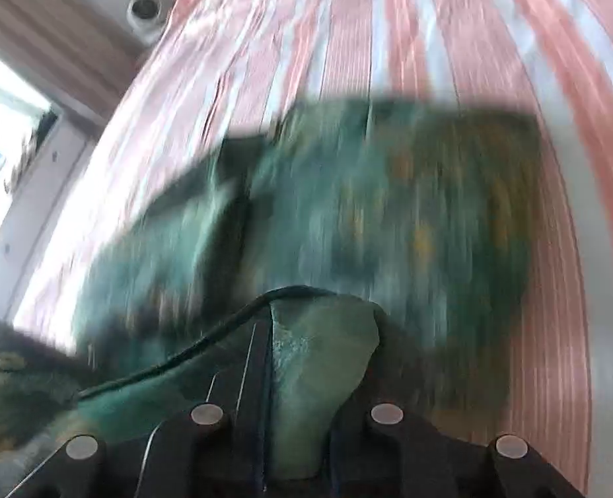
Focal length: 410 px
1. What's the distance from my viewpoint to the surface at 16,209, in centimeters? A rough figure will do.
About 203 cm from the camera.
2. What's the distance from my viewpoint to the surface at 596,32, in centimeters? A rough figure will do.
About 31 cm from the camera.
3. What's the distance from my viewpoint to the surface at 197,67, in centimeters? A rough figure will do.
About 93 cm from the camera.
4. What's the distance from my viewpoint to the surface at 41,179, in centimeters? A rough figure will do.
About 220 cm from the camera.
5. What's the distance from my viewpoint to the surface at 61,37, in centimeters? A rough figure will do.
About 214 cm from the camera.
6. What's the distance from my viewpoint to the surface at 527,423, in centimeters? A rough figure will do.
About 22 cm from the camera.
